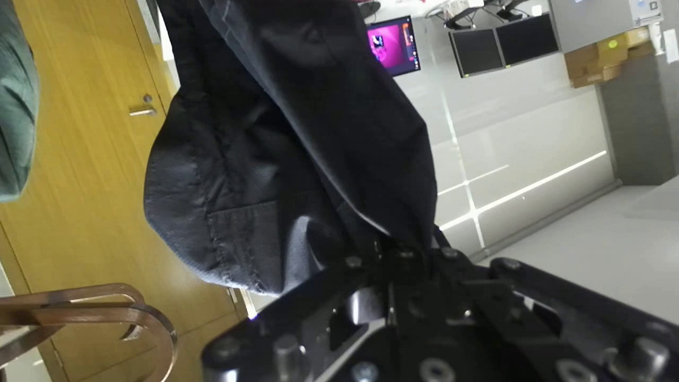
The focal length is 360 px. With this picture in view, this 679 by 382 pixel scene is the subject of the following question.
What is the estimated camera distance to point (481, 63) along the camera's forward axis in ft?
9.32

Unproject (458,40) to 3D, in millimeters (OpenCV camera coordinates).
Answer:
(939, -1136, 2748)

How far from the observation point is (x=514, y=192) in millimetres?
3345

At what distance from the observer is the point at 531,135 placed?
3.42 meters

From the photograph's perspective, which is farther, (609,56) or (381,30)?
(609,56)

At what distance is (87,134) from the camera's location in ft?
6.56

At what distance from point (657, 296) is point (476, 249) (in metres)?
1.26

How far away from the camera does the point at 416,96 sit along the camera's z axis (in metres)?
2.94

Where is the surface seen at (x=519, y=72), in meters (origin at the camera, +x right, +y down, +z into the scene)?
(1.709, -1.086, 3.352)

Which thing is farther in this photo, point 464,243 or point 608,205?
point 608,205

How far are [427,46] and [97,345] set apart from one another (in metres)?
3.09

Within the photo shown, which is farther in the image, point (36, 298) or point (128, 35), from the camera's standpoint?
point (128, 35)

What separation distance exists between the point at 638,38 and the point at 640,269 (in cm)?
201.5

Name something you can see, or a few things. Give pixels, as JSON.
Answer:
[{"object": "jersey", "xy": [366, 142]}]

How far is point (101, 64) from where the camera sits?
2032 mm

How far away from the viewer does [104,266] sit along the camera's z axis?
2.02 metres

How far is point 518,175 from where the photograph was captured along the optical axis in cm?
335.9

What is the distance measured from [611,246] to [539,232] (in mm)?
675
